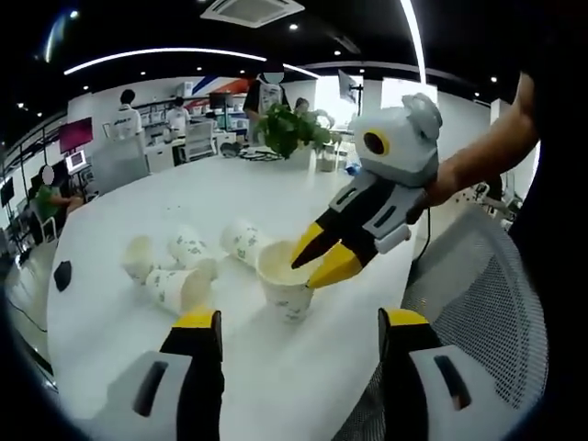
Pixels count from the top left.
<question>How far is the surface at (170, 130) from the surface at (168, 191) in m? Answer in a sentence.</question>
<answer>The Euclidean distance from the surface at (170, 130) to the surface at (168, 191) measures 3.56 m.</answer>
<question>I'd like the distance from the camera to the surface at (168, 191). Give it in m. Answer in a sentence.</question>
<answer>The z-distance from the camera to the surface at (168, 191) is 0.62 m.</answer>
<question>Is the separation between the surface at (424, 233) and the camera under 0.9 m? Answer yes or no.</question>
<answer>no</answer>
